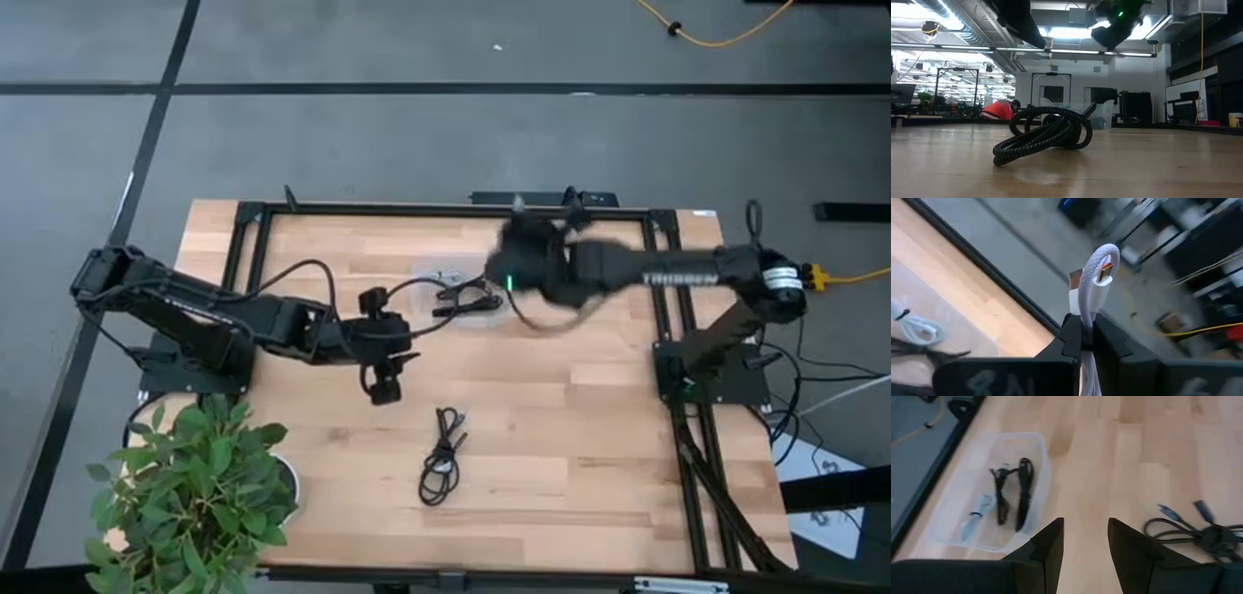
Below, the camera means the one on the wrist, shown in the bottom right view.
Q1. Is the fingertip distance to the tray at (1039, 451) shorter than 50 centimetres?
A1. yep

